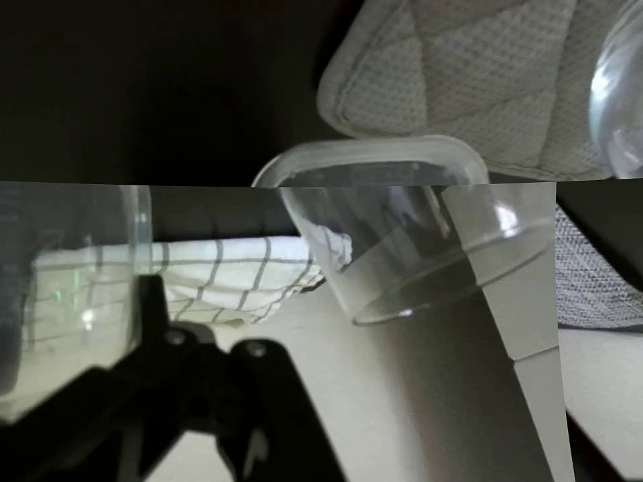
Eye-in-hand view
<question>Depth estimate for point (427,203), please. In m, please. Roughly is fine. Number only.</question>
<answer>0.16</answer>
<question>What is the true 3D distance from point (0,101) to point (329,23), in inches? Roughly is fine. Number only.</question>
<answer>5</answer>
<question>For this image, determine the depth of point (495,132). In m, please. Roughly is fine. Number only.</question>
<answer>0.23</answer>
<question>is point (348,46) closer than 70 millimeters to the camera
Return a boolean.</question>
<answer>false</answer>
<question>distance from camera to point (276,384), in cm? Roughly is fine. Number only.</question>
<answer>9</answer>
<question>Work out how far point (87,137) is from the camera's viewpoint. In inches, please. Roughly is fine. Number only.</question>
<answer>8</answer>
